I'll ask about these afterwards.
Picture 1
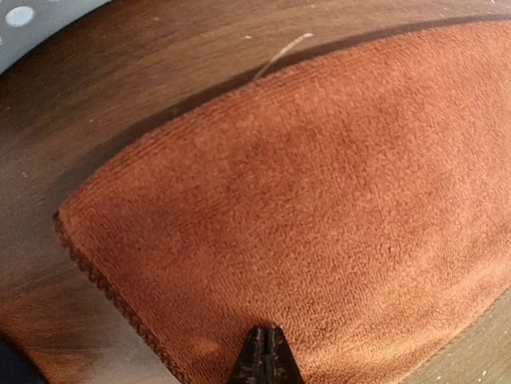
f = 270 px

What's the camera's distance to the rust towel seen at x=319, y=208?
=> 8.6 cm
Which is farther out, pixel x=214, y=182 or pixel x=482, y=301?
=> pixel x=482, y=301
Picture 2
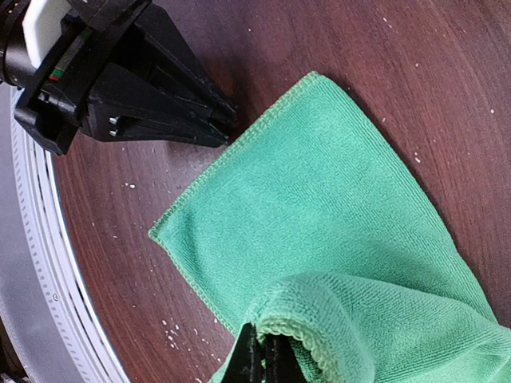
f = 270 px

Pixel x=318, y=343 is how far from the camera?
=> 7.1 cm
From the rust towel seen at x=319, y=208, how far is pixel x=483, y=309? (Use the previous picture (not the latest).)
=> 11.8 cm
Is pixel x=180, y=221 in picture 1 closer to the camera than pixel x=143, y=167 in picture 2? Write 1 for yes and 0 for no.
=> 1
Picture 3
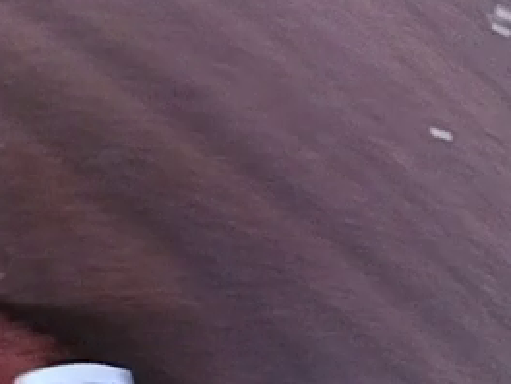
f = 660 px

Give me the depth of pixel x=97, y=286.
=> 11.2 cm
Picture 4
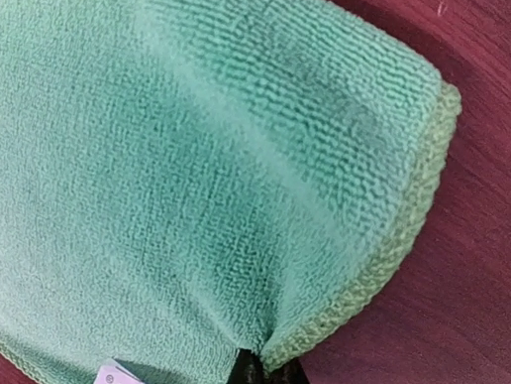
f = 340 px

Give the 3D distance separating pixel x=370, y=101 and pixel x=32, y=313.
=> 13.1 cm
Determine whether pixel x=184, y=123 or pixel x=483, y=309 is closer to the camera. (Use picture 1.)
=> pixel x=184, y=123
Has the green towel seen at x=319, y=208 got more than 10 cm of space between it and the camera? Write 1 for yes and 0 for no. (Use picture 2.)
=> 1
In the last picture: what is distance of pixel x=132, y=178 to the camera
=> 7.8 cm
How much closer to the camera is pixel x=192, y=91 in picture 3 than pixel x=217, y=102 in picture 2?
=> 2.4 cm
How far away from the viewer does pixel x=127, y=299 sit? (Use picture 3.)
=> 11.4 cm
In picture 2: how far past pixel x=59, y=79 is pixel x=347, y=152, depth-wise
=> 5.4 cm
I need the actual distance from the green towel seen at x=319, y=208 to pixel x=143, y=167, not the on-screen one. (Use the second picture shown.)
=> 13.3 cm
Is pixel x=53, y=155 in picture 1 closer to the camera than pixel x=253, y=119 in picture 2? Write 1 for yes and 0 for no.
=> 1
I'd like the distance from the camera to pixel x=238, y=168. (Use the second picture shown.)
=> 15.8 cm
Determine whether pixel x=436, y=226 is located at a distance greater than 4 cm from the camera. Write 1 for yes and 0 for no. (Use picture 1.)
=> 1
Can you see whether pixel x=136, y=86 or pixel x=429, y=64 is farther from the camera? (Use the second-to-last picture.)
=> pixel x=429, y=64
